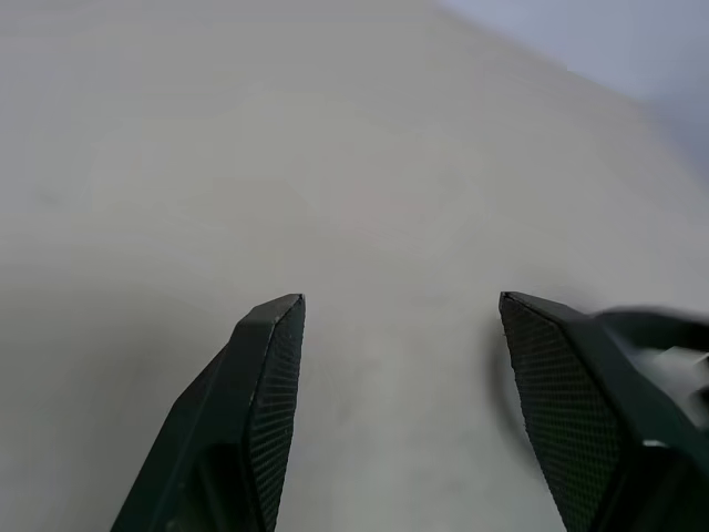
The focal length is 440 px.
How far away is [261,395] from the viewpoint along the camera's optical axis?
6.7 cm

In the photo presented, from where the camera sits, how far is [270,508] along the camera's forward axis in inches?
2.75

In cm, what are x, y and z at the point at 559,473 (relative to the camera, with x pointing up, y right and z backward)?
(-3.6, 3.5, -7.5)

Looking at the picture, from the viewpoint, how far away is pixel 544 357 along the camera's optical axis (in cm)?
8.0

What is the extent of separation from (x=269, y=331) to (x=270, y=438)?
1.7 cm

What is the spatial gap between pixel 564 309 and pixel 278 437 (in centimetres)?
6.0

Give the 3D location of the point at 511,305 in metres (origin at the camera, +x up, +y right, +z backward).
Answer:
(-0.009, 0.034, -0.098)

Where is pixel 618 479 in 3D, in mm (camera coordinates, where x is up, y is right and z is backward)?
(-29, 35, -59)

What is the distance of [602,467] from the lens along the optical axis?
0.062 m

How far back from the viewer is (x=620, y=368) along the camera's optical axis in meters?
0.066

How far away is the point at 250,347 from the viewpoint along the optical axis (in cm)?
7.2

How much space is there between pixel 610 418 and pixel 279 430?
0.165 feet

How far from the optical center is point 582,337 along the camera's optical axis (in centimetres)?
7.2

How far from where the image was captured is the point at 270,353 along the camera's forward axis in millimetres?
73

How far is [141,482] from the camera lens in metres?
0.057
